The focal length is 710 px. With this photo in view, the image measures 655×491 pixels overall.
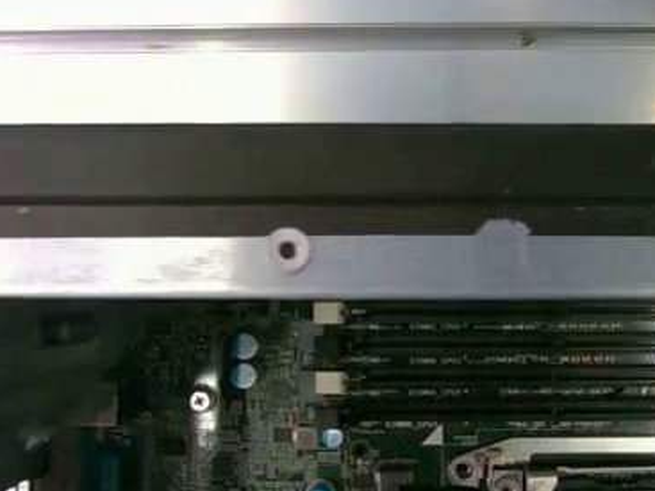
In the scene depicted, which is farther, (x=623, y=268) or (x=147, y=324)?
(x=147, y=324)

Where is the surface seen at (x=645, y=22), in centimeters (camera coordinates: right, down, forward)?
(11.5, -8.1, 24.6)

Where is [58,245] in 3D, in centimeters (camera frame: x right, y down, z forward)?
(-2.8, 0.0, 7.8)

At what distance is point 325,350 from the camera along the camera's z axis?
206 mm

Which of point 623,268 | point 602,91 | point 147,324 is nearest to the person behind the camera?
point 623,268

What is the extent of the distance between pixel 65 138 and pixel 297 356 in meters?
0.15

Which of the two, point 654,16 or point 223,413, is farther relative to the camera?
point 654,16

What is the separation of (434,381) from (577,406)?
1.77 inches

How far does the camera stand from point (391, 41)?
0.836 feet

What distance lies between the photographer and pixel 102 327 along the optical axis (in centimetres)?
16.7

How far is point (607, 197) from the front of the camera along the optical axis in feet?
0.24

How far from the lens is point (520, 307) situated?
8.51 inches

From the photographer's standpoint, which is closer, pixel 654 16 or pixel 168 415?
pixel 168 415

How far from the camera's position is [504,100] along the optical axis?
252mm

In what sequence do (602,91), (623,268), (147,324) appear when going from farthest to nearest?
(602,91)
(147,324)
(623,268)

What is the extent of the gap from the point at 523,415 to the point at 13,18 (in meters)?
0.23

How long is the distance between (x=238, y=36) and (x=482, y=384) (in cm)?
14.9

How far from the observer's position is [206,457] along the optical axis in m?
0.22

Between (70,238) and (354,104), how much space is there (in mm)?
189

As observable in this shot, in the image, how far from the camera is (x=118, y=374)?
0.21 meters

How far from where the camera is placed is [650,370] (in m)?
0.21

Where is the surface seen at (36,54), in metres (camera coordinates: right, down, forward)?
(-0.104, -0.069, 0.264)

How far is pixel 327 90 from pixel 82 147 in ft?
0.61
